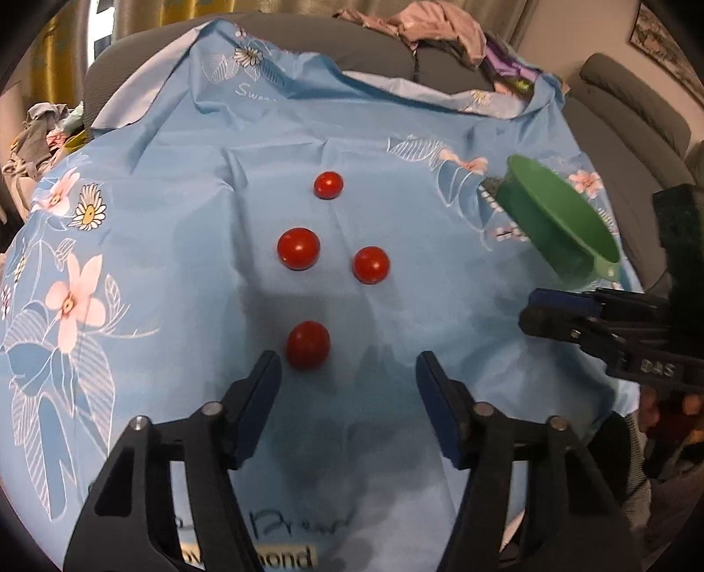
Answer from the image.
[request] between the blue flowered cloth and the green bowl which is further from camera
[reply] The green bowl
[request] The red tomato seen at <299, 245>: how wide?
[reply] 31 mm
